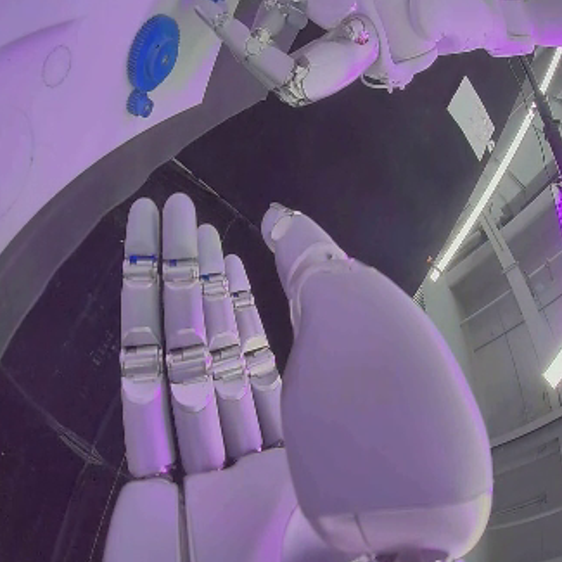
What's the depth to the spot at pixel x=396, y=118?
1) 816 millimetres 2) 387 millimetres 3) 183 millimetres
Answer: 1
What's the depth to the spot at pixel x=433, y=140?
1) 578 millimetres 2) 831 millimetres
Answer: 2
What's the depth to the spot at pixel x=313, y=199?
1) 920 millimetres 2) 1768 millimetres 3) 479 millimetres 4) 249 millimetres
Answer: 1
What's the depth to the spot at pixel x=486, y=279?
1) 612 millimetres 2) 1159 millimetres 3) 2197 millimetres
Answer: 3
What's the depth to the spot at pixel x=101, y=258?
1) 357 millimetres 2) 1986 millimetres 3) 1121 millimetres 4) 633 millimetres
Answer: 4
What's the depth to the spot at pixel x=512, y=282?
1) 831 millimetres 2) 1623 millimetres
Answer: 2
